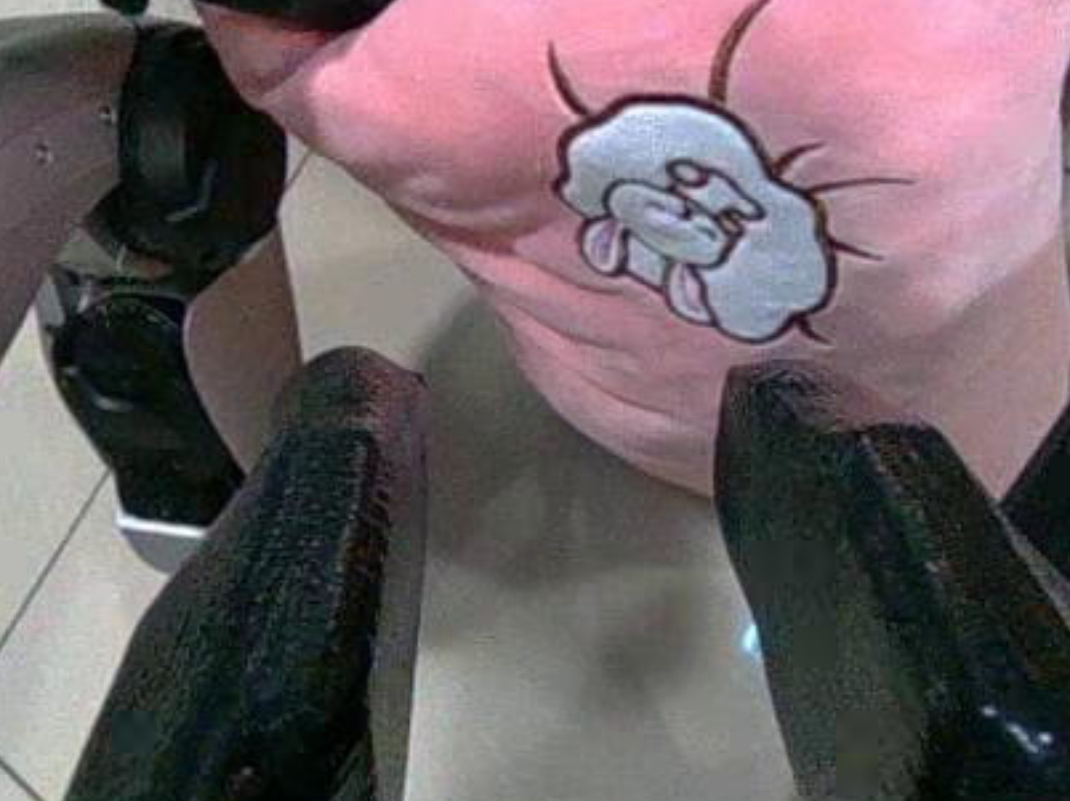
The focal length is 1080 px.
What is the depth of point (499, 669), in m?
0.571
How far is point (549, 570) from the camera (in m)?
0.578
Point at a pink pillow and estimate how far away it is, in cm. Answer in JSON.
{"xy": [717, 59], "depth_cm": 24.6}
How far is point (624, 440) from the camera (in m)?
0.408
